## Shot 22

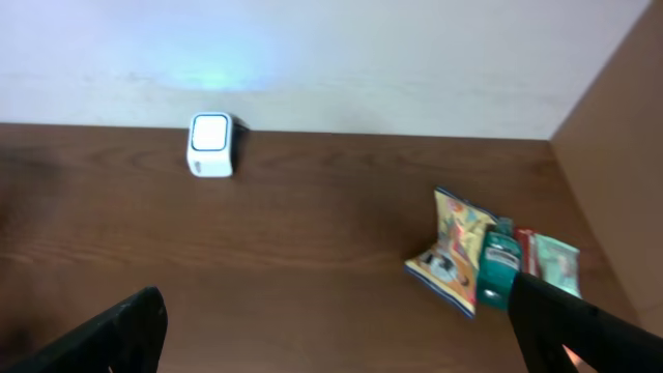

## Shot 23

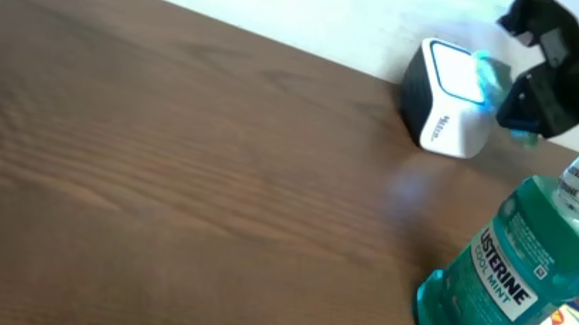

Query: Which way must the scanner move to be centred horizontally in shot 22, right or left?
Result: Right.
